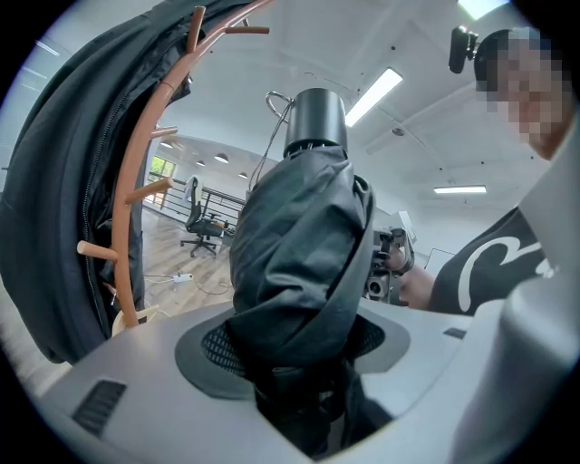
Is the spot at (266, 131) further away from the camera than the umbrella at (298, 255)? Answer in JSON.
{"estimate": true}
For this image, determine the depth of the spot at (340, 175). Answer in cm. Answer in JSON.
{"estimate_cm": 7.6}
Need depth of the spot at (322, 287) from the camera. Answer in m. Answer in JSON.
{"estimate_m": 0.066}
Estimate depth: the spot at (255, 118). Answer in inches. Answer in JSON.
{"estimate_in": 106.1}
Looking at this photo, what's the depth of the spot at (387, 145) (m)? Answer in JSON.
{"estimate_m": 2.473}
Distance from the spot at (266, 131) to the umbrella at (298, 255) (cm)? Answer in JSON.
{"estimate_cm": 372.4}
